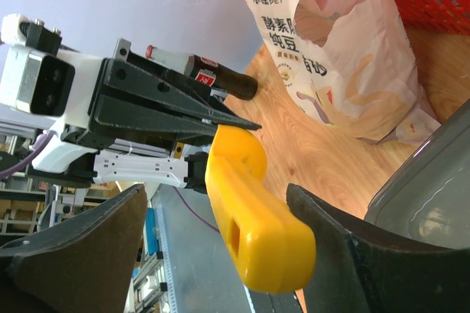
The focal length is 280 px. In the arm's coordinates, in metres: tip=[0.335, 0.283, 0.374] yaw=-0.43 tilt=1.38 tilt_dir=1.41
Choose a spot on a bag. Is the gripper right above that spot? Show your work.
Bag: pixel (337, 42)
Where the gripper would land: (445, 229)
Error right in the image ≈ 0.013 m, ignoring height (the point only appears left of the landing spot because of the viewpoint)
Error up in the image ≈ 0.170 m
Image right, in the arm's axes = (cos(yaw), sin(yaw)) = (cos(-0.43), sin(-0.43)) = (0.909, -0.417)
Image up, in the arm's axes = (-sin(yaw), cos(yaw)) = (0.417, 0.909)
Move = error right × image right + error up × image up = 0.013 × (0.909, -0.417) + 0.170 × (0.417, 0.909) = (0.083, 0.149) m
New position = tip + move = (0.335, 0.283) + (0.083, 0.149) = (0.418, 0.432) m
Length of the move = √(0.083² + 0.149²) = 0.171 m
Lined up (within 0.02 m)? 0.171 ≥ 0.02, so no
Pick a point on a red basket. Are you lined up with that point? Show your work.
Red basket: pixel (454, 16)
Where the gripper would land: (445, 229)
Error right in the image ≈ 0.088 m
Error up in the image ≈ 0.213 m
Image right, in the arm's axes = (cos(yaw), sin(yaw)) = (cos(-0.43), sin(-0.43)) = (0.909, -0.417)
Image up, in the arm's axes = (-sin(yaw), cos(yaw)) = (0.417, 0.909)
Move = error right × image right + error up × image up = 0.088 × (0.909, -0.417) + 0.213 × (0.417, 0.909) = (0.169, 0.157) m
New position = tip + move = (0.335, 0.283) + (0.169, 0.157) = (0.504, 0.440) m
Length of the move = √(0.169² + 0.157²) = 0.231 m
Lined up (within 0.02 m)? 0.231 ≥ 0.02, so no
